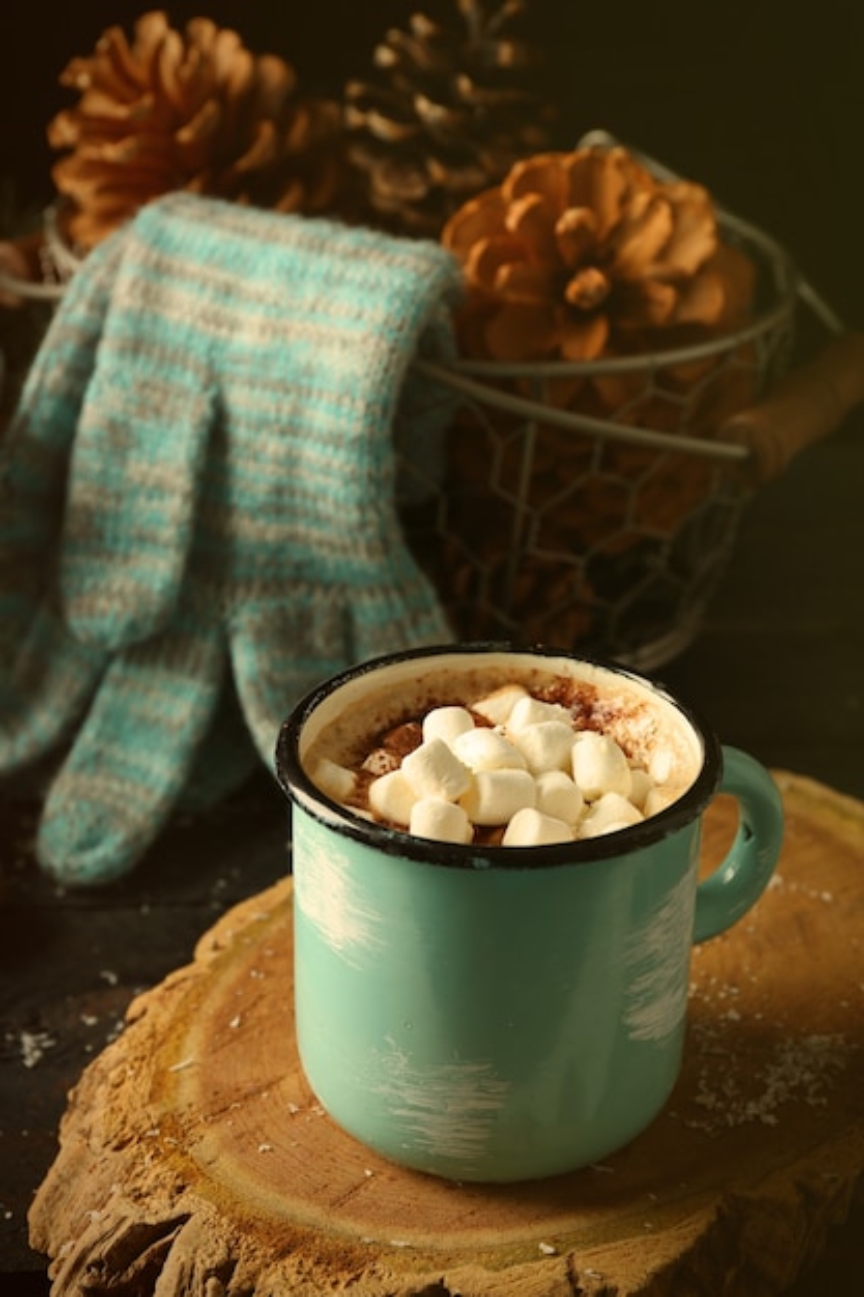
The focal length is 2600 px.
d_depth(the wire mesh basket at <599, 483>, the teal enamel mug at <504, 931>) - 21.1 centimeters
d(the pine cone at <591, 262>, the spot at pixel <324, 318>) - 7.6 centimeters
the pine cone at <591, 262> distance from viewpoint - 68.8 centimeters
